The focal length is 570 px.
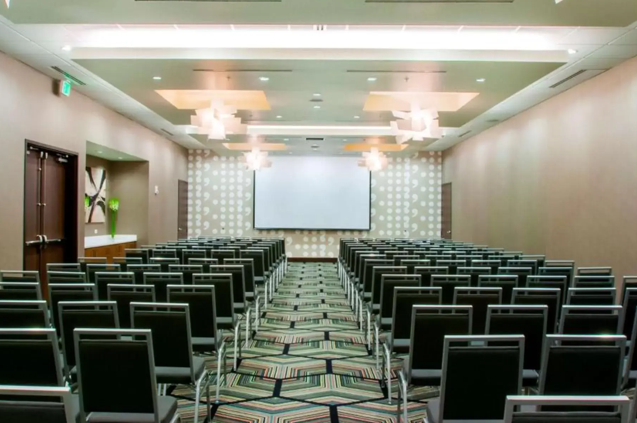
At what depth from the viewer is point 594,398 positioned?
1.76m

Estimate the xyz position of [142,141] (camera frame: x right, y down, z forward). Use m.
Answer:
(-4.35, -1.73, 13.84)

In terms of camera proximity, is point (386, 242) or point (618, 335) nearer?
point (618, 335)

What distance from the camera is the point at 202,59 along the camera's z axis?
24.8ft

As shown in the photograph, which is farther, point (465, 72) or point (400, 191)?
point (400, 191)

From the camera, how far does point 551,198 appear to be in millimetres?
10857

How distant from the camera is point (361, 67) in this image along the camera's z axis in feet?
26.2

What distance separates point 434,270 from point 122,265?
11.7 feet

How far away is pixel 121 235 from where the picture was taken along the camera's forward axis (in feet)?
46.4

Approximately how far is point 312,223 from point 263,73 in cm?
1111

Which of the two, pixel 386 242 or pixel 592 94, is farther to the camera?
pixel 386 242

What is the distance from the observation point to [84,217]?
10.8 meters

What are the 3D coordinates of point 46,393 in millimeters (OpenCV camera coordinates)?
(-844, 561, 1769)

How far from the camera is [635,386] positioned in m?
3.30

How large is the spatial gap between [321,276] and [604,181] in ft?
22.2

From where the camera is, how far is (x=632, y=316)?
4.59 meters

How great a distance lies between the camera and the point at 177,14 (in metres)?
5.93

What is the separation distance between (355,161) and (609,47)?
39.3 feet

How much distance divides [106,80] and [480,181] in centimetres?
1009

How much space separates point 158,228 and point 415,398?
38.3ft

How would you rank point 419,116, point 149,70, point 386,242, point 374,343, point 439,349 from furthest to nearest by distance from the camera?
point 386,242 → point 419,116 → point 149,70 → point 374,343 → point 439,349

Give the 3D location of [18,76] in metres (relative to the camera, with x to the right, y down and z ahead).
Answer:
(-4.39, -1.98, 8.17)

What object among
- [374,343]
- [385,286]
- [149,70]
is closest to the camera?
[385,286]
